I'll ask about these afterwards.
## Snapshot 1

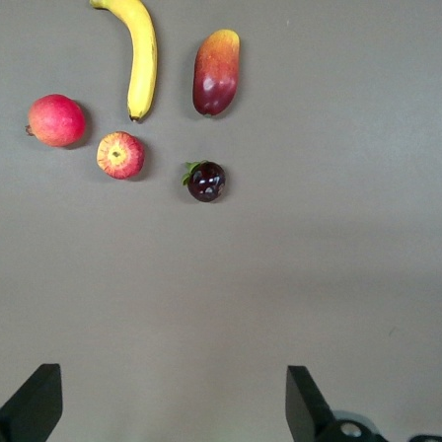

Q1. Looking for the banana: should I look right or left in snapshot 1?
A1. Left

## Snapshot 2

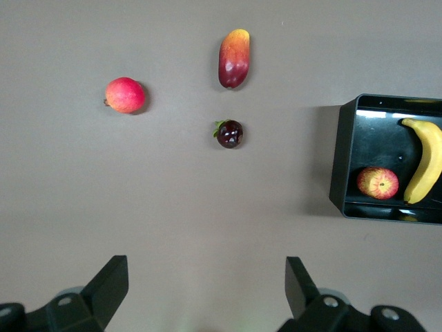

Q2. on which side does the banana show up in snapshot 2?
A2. Right

